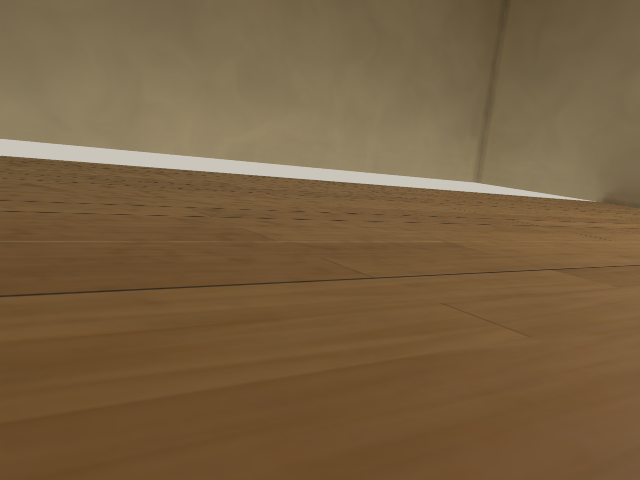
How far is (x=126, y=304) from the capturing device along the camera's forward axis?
59.6 cm

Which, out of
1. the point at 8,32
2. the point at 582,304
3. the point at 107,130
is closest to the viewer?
the point at 582,304

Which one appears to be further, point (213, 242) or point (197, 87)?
point (197, 87)

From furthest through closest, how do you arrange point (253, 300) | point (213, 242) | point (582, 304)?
point (213, 242), point (582, 304), point (253, 300)

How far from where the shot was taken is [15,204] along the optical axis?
3.664ft

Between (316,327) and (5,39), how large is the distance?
3.163m

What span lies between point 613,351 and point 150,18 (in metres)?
3.429

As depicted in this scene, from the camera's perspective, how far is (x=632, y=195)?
14.322ft

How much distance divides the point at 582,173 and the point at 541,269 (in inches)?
155.61

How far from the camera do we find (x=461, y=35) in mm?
5008

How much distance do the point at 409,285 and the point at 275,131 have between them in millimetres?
3418

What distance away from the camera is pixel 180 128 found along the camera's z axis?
3727 mm

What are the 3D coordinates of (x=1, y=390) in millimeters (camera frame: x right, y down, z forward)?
(-204, 97, 385)

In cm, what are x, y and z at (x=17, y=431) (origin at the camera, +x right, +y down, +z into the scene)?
(-17.1, 10.8, 33.9)

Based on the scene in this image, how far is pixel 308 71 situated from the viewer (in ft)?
13.761

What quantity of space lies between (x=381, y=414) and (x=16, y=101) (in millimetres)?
3313

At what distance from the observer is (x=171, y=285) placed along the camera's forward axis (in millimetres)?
687

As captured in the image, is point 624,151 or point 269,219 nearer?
point 269,219

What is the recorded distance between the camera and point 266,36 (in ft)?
12.957

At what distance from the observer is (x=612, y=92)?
4484mm

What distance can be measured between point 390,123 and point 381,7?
2.823 feet

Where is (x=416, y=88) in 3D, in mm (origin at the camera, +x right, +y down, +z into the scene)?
(776, -1219, 4828)

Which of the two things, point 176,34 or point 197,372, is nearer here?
point 197,372
